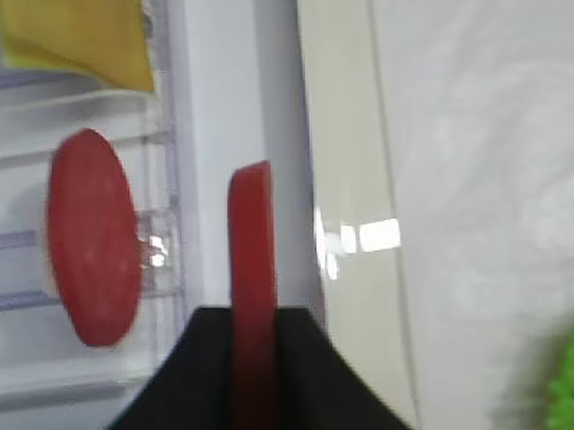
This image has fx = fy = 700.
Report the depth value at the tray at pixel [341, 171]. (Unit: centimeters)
Roughly 30.7 cm.
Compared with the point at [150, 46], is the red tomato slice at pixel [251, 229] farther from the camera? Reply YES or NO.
NO.
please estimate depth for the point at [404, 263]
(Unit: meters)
Looks like 0.297 m.
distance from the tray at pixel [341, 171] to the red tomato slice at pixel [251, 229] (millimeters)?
Estimated: 193 mm.
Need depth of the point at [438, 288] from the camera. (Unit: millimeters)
Depth: 294 mm.
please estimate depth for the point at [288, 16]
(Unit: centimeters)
Approximately 32.4 cm.
